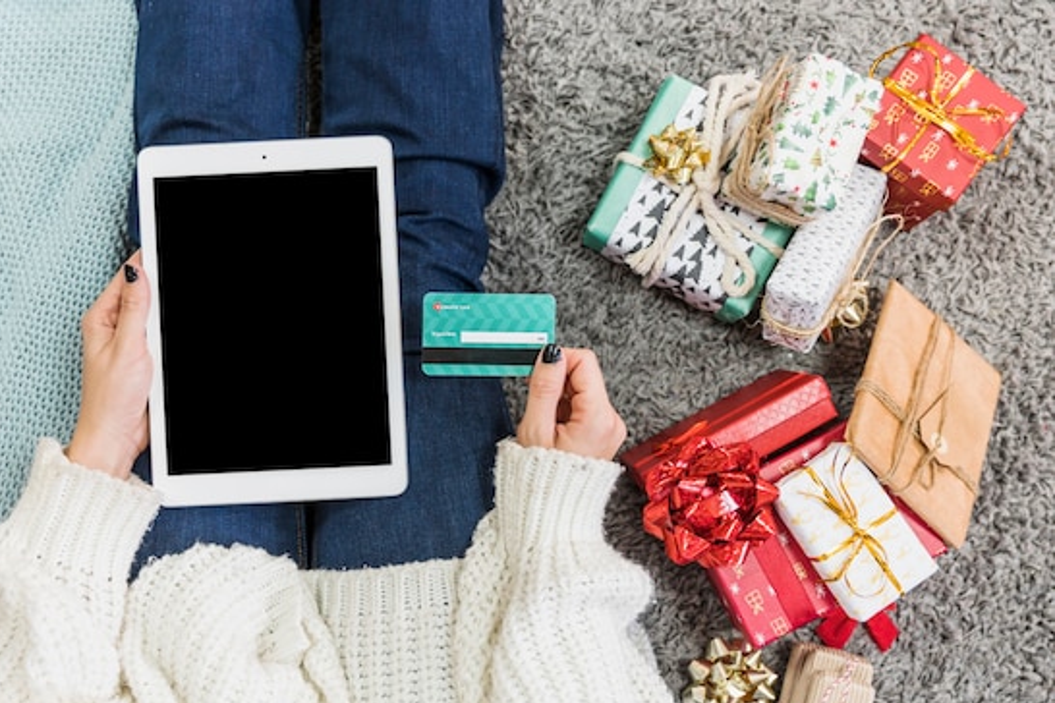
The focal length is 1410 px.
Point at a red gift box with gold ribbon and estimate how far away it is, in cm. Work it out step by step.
Location: (936, 128)
Edges: (911, 226), (955, 55)
Size in pixels = sqrt((955 - 911)^2 + (226 - 55)^2) = 177 px
Physical size ≈ 13.1 cm
Depth = focal length * physical size / size in pixels = 1410 * 13.1 / 177 = 104.4 cm
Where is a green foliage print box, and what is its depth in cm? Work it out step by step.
Location: (692, 230)
Edges: (638, 130), (729, 321)
Size in pixels = sqrt((729 - 638)^2 + (321 - 130)^2) = 212 px
Physical size ≈ 15.7 cm
Depth = focal length * physical size / size in pixels = 1410 * 15.7 / 212 = 104.4 cm
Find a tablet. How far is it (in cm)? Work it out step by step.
Location: (273, 321)
Edges: (265, 143), (281, 499)
Size in pixels = sqrt((281 - 265)^2 + (499 - 143)^2) = 356 px
Physical size ≈ 23.5 cm
Depth = focal length * physical size / size in pixels = 1410 * 23.5 / 356 = 93.1 cm
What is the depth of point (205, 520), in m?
0.929
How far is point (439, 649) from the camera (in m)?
0.890
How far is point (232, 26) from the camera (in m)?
0.983
